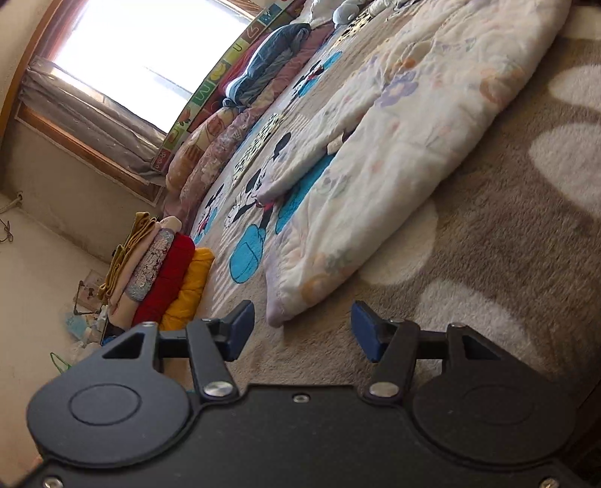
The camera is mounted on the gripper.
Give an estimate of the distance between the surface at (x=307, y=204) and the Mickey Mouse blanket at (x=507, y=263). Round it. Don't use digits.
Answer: eighteen centimetres
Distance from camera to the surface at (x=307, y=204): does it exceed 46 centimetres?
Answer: no
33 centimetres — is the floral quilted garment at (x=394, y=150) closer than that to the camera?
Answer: yes
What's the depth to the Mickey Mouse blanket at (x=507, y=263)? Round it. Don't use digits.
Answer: ten centimetres
